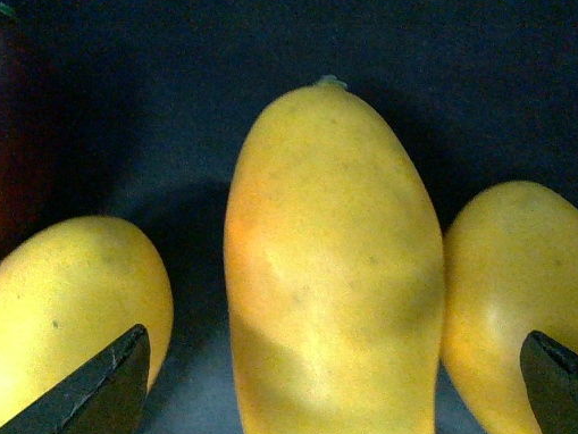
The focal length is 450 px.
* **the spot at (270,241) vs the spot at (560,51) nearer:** spot at (270,241)
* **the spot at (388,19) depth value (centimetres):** 16.2
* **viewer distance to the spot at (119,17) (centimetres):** 16.8
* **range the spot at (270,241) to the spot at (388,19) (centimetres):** 10.4
